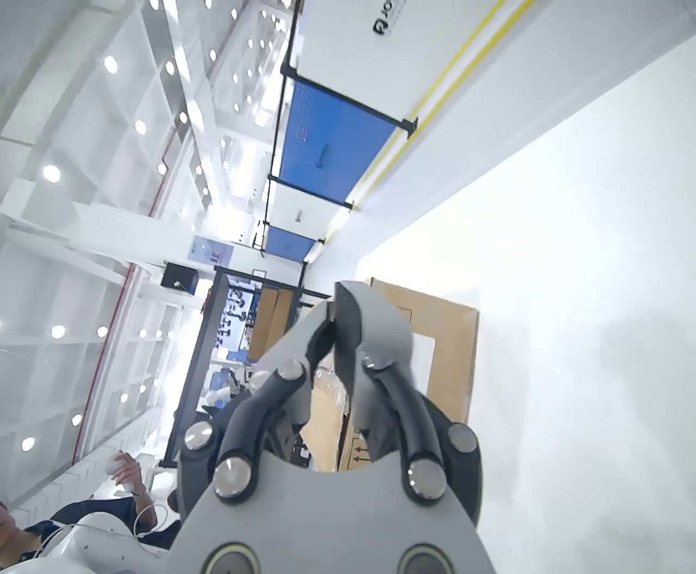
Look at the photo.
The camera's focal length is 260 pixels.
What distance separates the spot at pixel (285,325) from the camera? 1.06 m from the camera.
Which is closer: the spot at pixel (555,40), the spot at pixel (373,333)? It's the spot at pixel (373,333).
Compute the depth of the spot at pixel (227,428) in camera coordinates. I'd say 0.07 m.
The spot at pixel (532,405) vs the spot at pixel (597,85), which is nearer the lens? The spot at pixel (532,405) is nearer the lens.
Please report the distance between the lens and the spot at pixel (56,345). 3.29 m, roughly.
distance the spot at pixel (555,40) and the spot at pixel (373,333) Straight line: 1.78 m.
